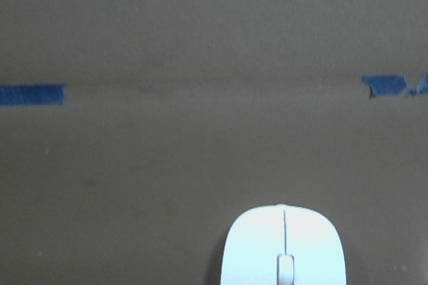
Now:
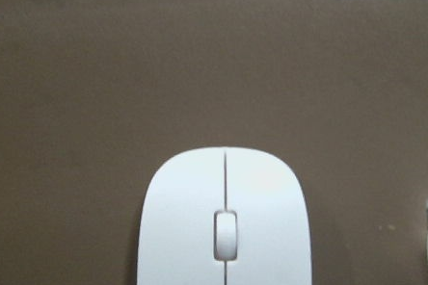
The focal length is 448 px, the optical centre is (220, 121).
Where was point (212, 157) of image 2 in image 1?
[275, 214]
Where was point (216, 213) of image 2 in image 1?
[278, 255]
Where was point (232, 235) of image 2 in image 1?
[290, 272]
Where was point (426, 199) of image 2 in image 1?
out of view
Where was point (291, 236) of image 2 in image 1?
[332, 275]
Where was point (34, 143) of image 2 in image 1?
[141, 197]
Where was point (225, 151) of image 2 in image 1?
[284, 210]
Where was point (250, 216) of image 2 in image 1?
[303, 259]
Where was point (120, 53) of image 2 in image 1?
[208, 133]
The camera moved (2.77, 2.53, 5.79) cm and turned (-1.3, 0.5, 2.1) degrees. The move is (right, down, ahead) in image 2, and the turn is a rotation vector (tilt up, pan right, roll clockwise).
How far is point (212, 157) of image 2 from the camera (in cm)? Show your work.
In image 1: (275, 214)
Lens distortion: small
Without the rotation = (275, 214) rotated by (1.3, -0.5, -2.1) degrees = (274, 201)
Shift in x = 274 - 212 = 62 px
Pixels from centre = 274 - 220 = 54 px
Depth = (focal length * move right - pixels from centre * move ahead) / shift = (448 * 2.77 - 54 * 5.79) / 62 = (1240.96 - 312.66) / 62 = 928.3 / 62 = 15.0 cm
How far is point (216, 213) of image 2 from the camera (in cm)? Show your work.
In image 1: (278, 255)
Lens distortion: small
Without the rotation = (278, 255) rotated by (1.3, -0.5, -2.1) degrees = (278, 242)
Shift in x = 278 - 216 = 62 px
Pixels from centre = 278 - 220 = 58 px
Depth = (focal length * move right - pixels from centre * move ahead) / shift = (448 * 2.77 - 58 * 5.79) / 62 = (1240.96 - 335.82) / 62 = 905.14 / 62 = 14.6 cm
